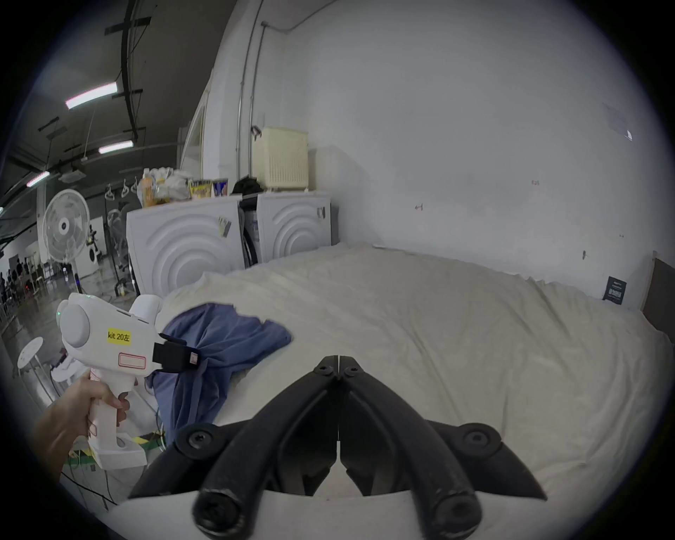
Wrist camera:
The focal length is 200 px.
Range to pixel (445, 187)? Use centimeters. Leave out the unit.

91.2

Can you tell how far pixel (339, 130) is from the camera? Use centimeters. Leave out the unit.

126.1

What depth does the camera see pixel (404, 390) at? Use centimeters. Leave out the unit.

25.8

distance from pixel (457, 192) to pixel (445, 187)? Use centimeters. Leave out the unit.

7.2

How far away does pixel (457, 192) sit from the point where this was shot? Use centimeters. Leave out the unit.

87.4

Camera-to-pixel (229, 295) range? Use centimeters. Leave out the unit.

58.1

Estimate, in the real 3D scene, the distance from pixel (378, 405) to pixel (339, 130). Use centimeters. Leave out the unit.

162.4

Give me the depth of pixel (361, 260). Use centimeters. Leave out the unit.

88.8

